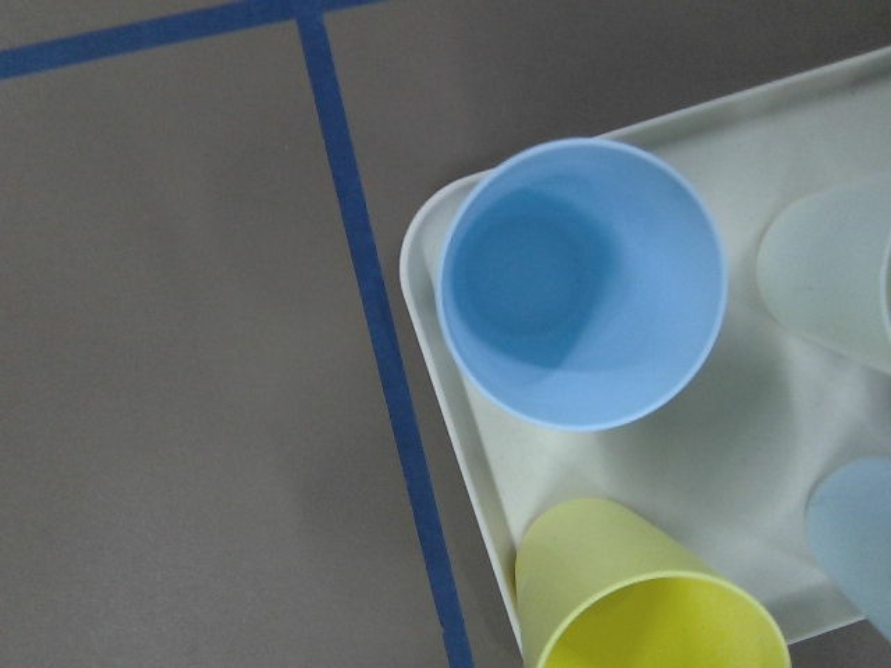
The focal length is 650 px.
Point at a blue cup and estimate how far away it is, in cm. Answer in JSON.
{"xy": [582, 284], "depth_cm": 24.6}
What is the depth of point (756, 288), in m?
0.26
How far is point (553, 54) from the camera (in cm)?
24.1
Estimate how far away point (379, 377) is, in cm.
25.1
